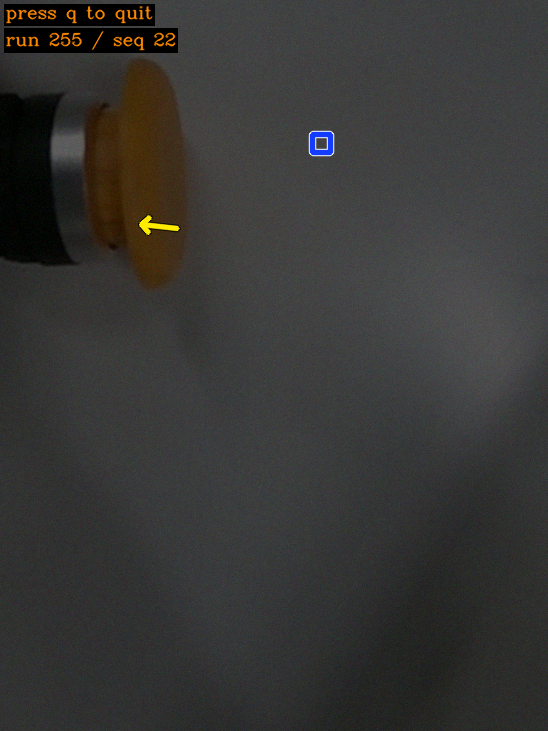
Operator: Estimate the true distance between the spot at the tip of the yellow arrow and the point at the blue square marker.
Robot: Around 5 cm, point to point.
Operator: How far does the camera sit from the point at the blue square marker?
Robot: Looks like 15 cm.
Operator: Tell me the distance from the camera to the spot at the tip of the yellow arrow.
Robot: Roughly 13 cm from the viewpoint.
